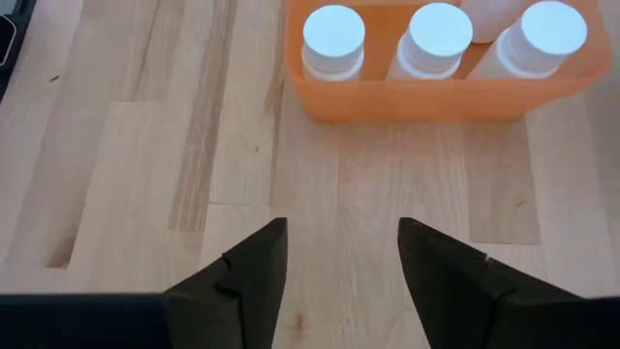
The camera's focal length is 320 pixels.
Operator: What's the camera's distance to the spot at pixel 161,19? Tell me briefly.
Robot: The depth of the spot at pixel 161,19 is 27.5 centimetres.
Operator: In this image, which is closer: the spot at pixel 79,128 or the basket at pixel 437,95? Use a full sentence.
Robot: Comparing the spot at pixel 79,128 with the basket at pixel 437,95, the nearer to the camera is the basket at pixel 437,95.
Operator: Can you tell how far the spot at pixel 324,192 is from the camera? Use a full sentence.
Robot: The distance from the camera to the spot at pixel 324,192 is 23.1 centimetres.
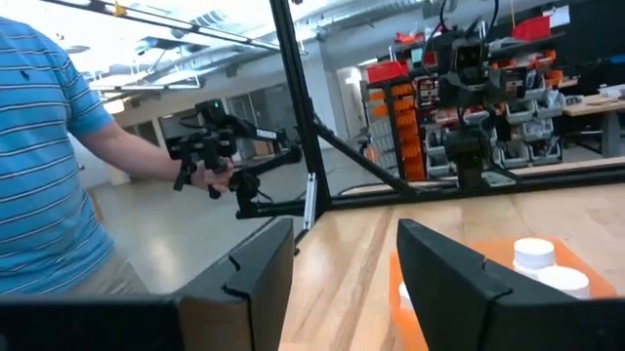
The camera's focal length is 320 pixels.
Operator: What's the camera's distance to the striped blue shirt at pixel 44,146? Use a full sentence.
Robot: The depth of the striped blue shirt at pixel 44,146 is 54.8 centimetres.
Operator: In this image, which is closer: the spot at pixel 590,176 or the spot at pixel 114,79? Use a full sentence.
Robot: Comparing the spot at pixel 590,176 with the spot at pixel 114,79, the nearer to the camera is the spot at pixel 590,176.
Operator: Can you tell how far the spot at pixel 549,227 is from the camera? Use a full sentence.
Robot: The distance from the camera to the spot at pixel 549,227 is 50.8 centimetres.
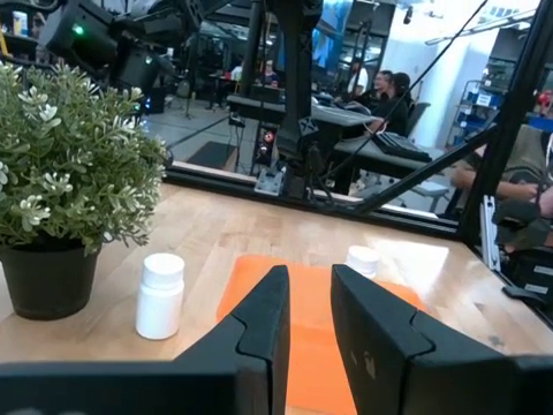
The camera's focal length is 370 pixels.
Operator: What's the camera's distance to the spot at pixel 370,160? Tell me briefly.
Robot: The depth of the spot at pixel 370,160 is 121.7 centimetres.
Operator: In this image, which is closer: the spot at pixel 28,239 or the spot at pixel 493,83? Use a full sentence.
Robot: Comparing the spot at pixel 28,239 with the spot at pixel 493,83, the nearer to the camera is the spot at pixel 28,239.
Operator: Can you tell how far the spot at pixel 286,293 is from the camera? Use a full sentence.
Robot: The distance from the camera to the spot at pixel 286,293 is 8.6 centimetres.
